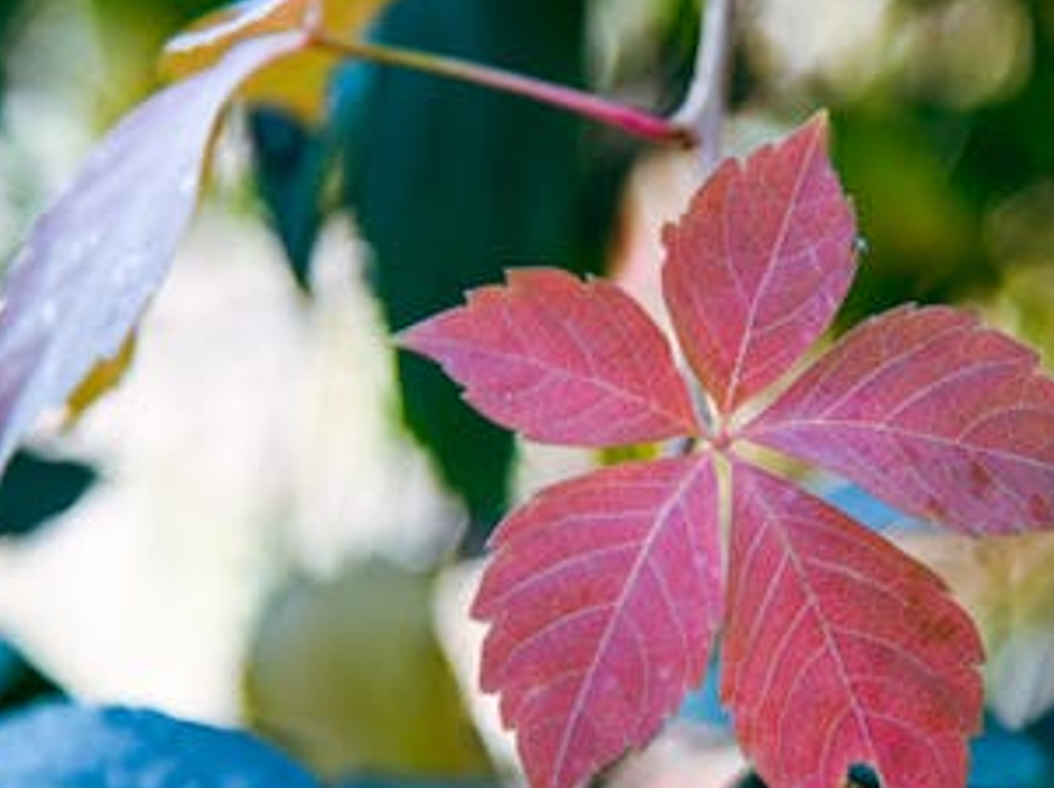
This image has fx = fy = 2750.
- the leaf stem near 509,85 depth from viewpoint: 42 cm
